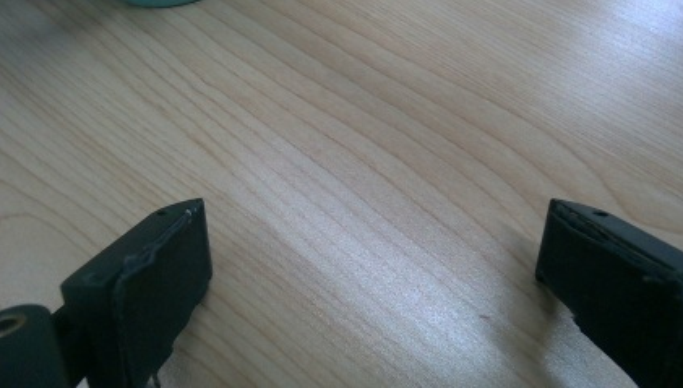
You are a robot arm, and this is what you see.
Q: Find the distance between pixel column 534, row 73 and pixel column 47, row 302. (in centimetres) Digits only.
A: 17.4
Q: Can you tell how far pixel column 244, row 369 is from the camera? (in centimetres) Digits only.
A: 8.8
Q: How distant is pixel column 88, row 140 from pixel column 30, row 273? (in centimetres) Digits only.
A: 4.6
